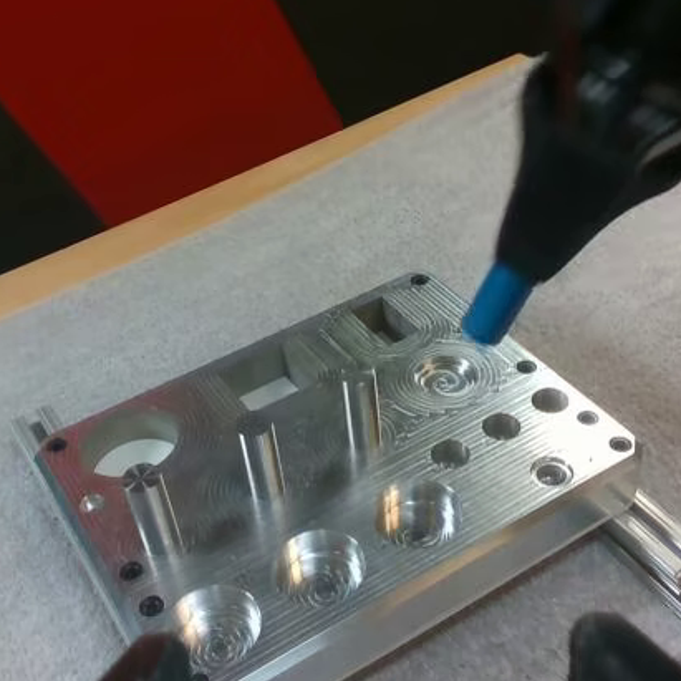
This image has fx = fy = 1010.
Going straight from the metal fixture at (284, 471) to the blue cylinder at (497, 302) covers 18.6 cm.
